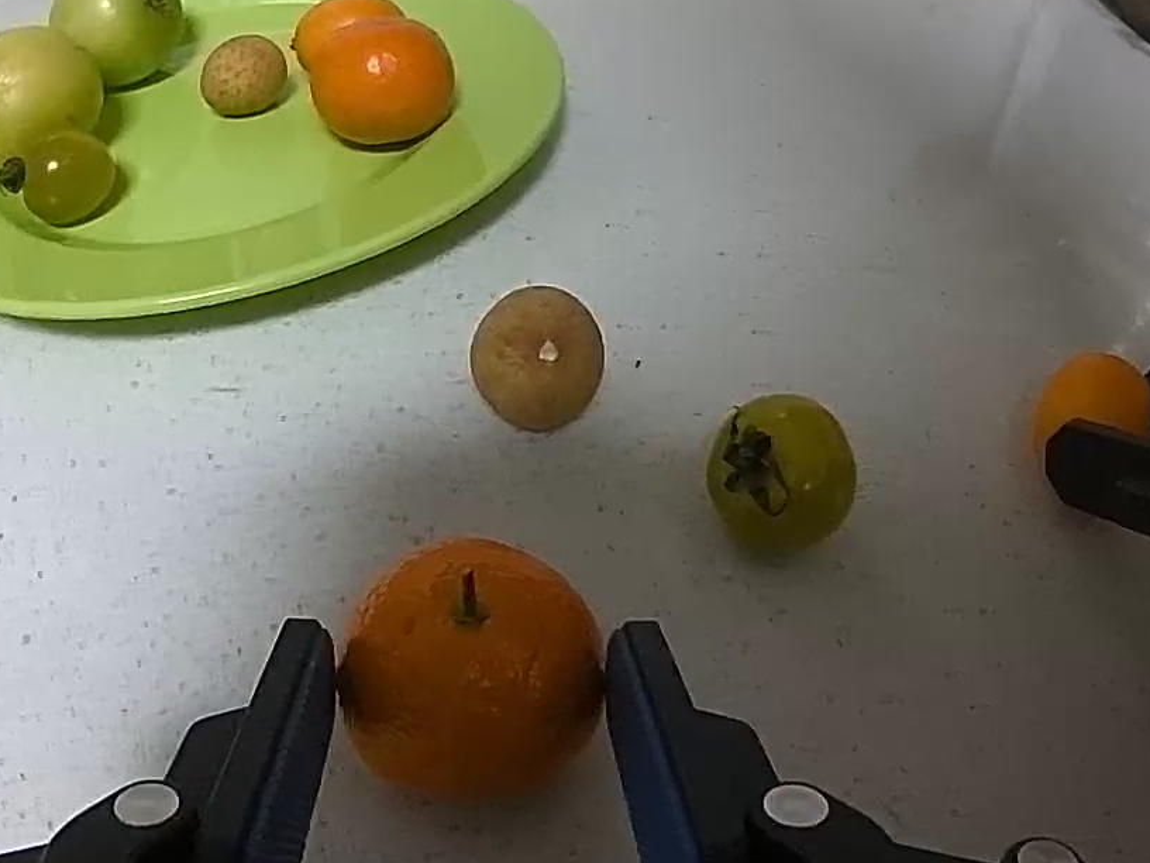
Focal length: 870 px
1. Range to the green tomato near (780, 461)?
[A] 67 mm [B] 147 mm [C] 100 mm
B
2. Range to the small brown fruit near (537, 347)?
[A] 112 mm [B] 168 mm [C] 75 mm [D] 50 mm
B
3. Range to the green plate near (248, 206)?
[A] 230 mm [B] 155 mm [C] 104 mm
A
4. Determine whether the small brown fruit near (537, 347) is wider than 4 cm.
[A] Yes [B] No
B
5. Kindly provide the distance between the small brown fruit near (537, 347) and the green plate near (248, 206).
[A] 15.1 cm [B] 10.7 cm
B
